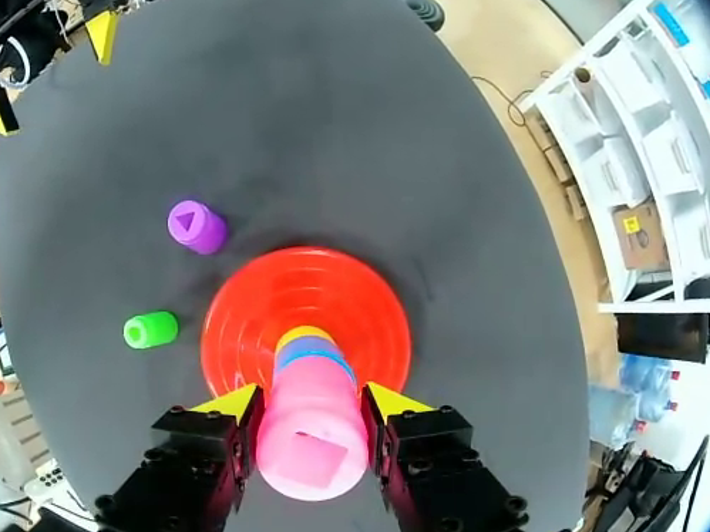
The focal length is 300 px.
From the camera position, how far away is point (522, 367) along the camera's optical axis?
26.5cm

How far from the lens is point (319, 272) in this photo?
222 millimetres

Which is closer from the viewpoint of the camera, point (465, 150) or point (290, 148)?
point (290, 148)

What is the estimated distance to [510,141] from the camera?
0.953ft

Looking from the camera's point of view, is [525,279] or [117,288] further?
[525,279]

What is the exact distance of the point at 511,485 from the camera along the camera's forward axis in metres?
0.249

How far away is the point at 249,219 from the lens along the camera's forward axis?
240 millimetres

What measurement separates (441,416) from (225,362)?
0.174 m

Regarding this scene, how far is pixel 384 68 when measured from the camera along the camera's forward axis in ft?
0.904

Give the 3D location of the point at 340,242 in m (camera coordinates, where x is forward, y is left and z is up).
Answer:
(0.249, 0.012, 0.019)

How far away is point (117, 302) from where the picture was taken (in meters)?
0.212

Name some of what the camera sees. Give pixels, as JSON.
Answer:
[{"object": "pink cylinder", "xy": [308, 438]}]

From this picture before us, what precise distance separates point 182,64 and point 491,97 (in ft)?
4.571

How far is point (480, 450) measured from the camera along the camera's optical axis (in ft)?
0.819

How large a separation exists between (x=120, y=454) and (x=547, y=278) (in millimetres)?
490

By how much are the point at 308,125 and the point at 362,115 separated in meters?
0.053

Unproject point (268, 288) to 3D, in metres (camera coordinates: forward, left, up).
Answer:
(0.215, 0.064, -0.016)

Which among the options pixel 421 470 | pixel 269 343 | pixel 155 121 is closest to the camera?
pixel 421 470
